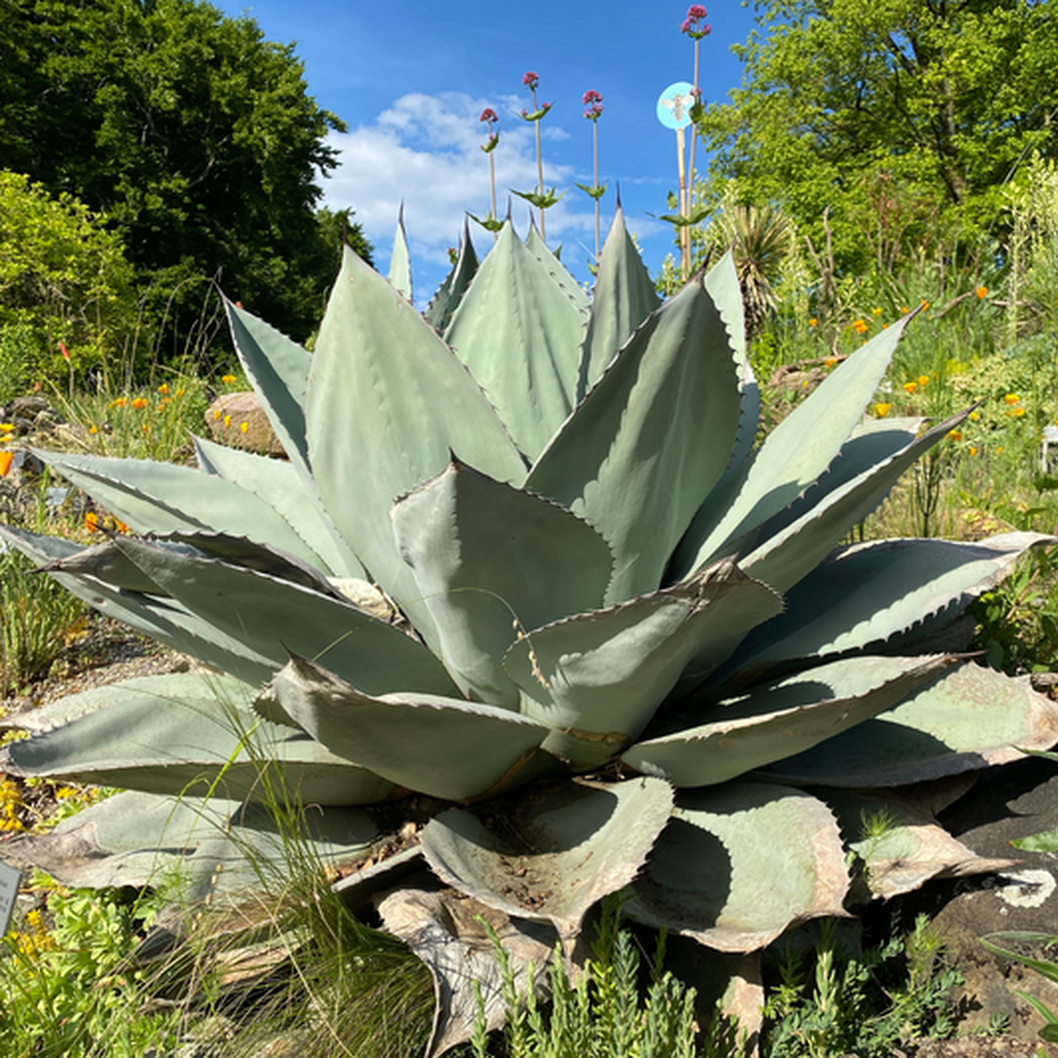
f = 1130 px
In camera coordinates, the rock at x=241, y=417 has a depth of 3524 mm.
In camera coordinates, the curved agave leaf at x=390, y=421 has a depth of 1220 mm.
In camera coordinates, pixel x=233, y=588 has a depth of 1153 mm.
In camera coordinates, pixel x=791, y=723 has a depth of 1126 mm.
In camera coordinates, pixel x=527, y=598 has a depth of 1182 mm.
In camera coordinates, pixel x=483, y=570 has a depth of 1154 mm.
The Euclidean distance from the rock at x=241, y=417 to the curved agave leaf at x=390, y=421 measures 2433 mm.
